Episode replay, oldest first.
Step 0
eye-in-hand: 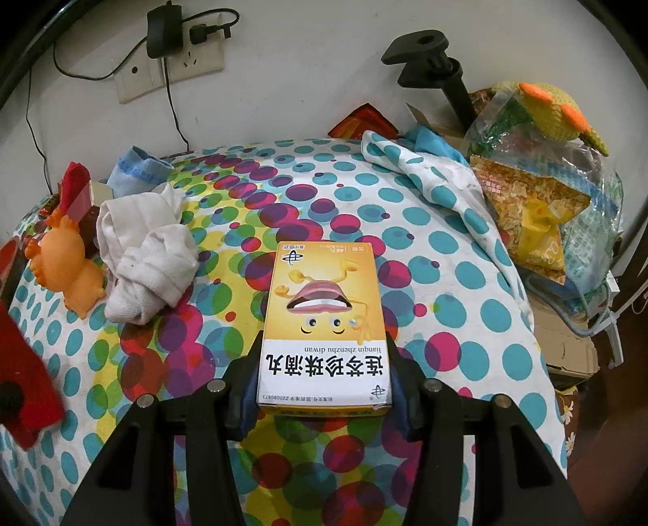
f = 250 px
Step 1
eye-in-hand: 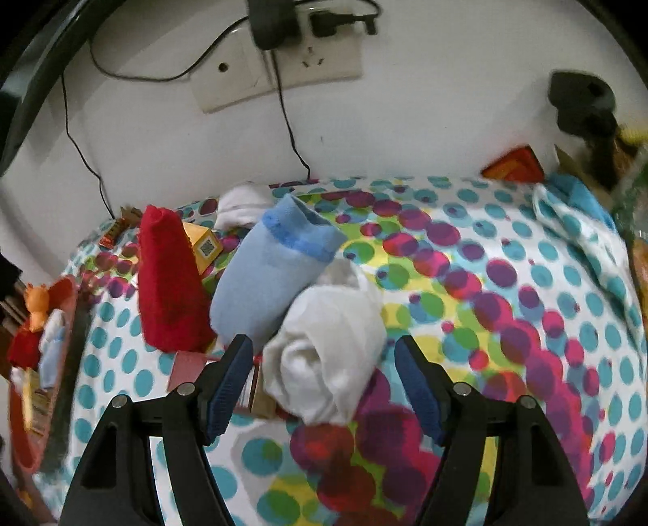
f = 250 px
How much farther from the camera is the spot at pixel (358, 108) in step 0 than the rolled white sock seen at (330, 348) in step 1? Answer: 17.2 centimeters
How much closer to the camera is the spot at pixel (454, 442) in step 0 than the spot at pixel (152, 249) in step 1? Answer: 8.0 centimeters
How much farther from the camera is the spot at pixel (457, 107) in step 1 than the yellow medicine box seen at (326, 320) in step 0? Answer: 8.0 centimeters
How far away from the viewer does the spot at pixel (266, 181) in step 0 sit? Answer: 23.2 centimeters
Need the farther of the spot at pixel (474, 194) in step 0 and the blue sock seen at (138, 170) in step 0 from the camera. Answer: the spot at pixel (474, 194) in step 0
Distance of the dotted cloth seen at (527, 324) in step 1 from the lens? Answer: 12.5 centimeters
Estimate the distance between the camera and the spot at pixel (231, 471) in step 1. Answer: 10.5 centimeters
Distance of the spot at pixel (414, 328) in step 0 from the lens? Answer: 13.3 centimeters
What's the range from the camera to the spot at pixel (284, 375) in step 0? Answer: 8.9 centimeters
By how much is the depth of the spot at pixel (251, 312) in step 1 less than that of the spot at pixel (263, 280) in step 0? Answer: 2.1 centimeters
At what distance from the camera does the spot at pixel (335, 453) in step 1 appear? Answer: 10.8 centimeters
